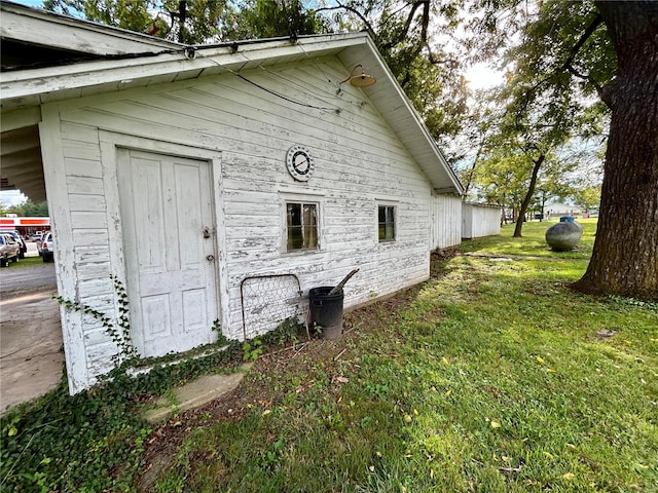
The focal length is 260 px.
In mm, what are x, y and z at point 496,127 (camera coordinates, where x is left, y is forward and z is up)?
(-7821, 11984, 5559)

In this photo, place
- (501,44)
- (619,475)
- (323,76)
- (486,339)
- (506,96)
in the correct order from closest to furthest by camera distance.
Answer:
(619,475) → (486,339) → (323,76) → (501,44) → (506,96)

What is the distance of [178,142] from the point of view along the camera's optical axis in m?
2.80

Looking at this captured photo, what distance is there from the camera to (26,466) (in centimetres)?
170

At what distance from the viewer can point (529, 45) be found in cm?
723

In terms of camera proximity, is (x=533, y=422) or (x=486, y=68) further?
(x=486, y=68)

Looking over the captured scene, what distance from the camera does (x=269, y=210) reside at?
3.54 metres

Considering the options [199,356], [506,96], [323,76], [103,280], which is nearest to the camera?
[103,280]

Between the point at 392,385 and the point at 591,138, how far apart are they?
1576cm

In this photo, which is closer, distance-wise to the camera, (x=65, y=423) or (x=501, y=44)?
(x=65, y=423)

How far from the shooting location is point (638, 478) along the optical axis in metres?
1.62

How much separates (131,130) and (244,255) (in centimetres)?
171

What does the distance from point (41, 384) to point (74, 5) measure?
30.0ft

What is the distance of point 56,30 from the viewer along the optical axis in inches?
78.0

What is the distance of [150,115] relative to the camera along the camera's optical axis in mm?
2645

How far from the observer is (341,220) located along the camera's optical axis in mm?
4590

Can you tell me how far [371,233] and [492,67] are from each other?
714 cm

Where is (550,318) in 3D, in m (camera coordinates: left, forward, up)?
(-3.62, 4.18, -1.18)

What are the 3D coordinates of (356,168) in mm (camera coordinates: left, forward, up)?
(-509, 4785, 1451)

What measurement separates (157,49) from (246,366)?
341cm

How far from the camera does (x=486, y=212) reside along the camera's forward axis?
60.8 feet

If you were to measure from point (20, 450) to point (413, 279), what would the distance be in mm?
6454

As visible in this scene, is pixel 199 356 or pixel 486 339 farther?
pixel 486 339
